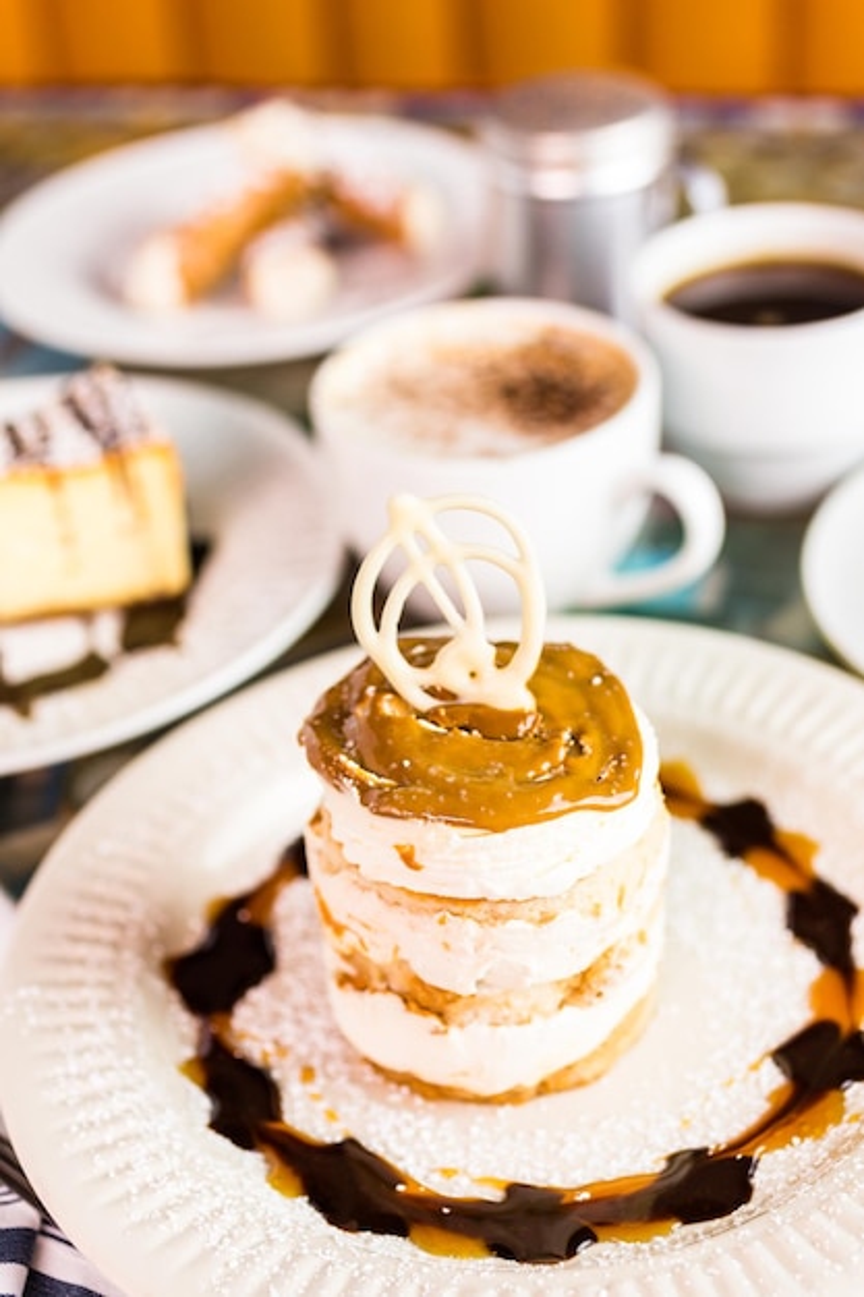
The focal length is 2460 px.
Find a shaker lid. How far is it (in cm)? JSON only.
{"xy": [581, 133], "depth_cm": 80.5}
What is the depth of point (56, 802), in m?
0.676
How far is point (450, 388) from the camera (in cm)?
74.8
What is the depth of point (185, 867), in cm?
64.1
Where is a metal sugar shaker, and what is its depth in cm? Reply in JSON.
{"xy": [579, 183], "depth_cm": 81.3}
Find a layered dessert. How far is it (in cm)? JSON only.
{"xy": [483, 842], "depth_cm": 54.7}
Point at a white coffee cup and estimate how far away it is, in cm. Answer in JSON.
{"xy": [504, 456], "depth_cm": 70.5}
